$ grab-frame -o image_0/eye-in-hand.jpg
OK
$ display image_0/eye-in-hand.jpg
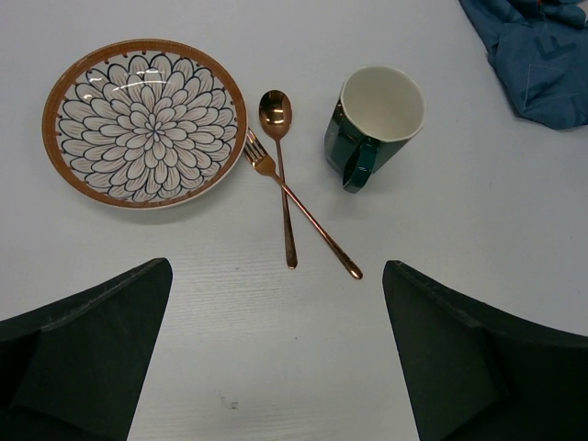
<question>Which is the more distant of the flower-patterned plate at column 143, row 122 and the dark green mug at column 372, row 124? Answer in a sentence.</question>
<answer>Checking the flower-patterned plate at column 143, row 122 against the dark green mug at column 372, row 124, the farther from the camera turns out to be the flower-patterned plate.</answer>
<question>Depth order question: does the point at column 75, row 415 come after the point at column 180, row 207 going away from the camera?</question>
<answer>no</answer>
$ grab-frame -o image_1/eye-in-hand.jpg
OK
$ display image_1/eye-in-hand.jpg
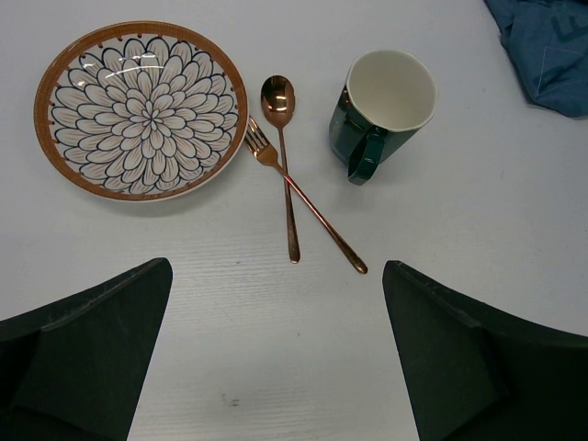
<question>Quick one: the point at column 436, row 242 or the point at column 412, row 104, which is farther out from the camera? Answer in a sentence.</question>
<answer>From the camera's viewpoint, the farther of the point at column 412, row 104 and the point at column 436, row 242 is the point at column 436, row 242.</answer>
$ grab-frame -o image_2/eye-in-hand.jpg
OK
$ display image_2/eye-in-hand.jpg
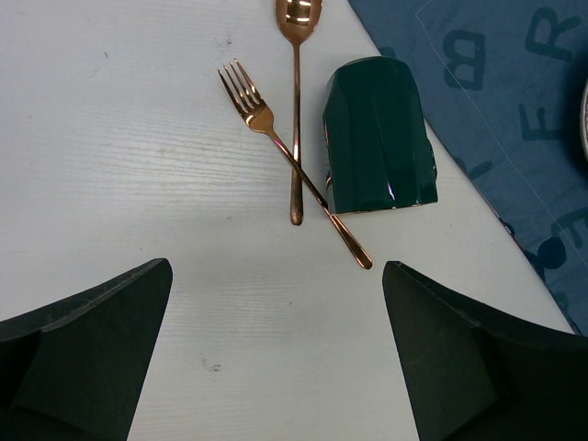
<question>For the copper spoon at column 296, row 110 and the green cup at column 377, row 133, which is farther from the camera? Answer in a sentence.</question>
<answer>Comparing the copper spoon at column 296, row 110 with the green cup at column 377, row 133, the object at greater depth is the copper spoon.</answer>
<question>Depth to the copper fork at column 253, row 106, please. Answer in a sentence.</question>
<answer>The camera sees the copper fork at column 253, row 106 at a depth of 0.297 m.</answer>
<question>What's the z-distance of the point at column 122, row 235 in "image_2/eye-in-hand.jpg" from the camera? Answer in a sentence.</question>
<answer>The photo places the point at column 122, row 235 in "image_2/eye-in-hand.jpg" at a depth of 0.286 m.</answer>
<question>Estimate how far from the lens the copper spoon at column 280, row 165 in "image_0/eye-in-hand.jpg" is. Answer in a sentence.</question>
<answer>The copper spoon at column 280, row 165 in "image_0/eye-in-hand.jpg" has a depth from the camera of 0.412 m.</answer>
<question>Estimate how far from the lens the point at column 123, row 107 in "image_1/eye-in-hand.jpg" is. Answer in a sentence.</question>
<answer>The photo places the point at column 123, row 107 in "image_1/eye-in-hand.jpg" at a depth of 0.387 m.</answer>
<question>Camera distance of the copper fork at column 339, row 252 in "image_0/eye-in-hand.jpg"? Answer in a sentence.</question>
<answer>Along the camera's viewing axis, the copper fork at column 339, row 252 in "image_0/eye-in-hand.jpg" is 0.390 m out.</answer>
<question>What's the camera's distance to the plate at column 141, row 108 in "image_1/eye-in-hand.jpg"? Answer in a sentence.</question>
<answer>The plate at column 141, row 108 in "image_1/eye-in-hand.jpg" appears at a camera distance of 0.389 m.</answer>
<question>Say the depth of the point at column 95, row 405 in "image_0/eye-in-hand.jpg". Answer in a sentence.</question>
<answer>The scene depth at the point at column 95, row 405 in "image_0/eye-in-hand.jpg" is 0.093 m.</answer>
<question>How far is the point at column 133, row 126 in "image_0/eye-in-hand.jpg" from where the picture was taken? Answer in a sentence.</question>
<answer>The distance from the camera to the point at column 133, row 126 in "image_0/eye-in-hand.jpg" is 0.402 m.</answer>
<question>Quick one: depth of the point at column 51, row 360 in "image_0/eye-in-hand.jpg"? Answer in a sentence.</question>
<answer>Measured from the camera, the point at column 51, row 360 in "image_0/eye-in-hand.jpg" is 0.076 m away.</answer>
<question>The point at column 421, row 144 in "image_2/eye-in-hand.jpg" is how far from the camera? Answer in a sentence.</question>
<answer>The point at column 421, row 144 in "image_2/eye-in-hand.jpg" has a depth from the camera of 0.255 m.</answer>
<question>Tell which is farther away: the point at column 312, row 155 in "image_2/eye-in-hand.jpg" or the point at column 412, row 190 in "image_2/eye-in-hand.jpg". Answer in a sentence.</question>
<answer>Between the point at column 312, row 155 in "image_2/eye-in-hand.jpg" and the point at column 412, row 190 in "image_2/eye-in-hand.jpg", the object deeper in the scene is the point at column 312, row 155 in "image_2/eye-in-hand.jpg".</answer>
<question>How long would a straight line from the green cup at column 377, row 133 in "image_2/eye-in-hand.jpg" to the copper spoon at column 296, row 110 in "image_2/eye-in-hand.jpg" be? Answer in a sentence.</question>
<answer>The distance from the green cup at column 377, row 133 in "image_2/eye-in-hand.jpg" to the copper spoon at column 296, row 110 in "image_2/eye-in-hand.jpg" is 0.086 m.</answer>
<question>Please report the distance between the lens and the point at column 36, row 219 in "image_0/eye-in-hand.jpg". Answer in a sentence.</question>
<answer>The point at column 36, row 219 in "image_0/eye-in-hand.jpg" has a depth from the camera of 0.358 m.</answer>
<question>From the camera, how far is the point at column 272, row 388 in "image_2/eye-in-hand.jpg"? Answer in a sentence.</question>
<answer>The camera is separated from the point at column 272, row 388 in "image_2/eye-in-hand.jpg" by 0.320 m.</answer>
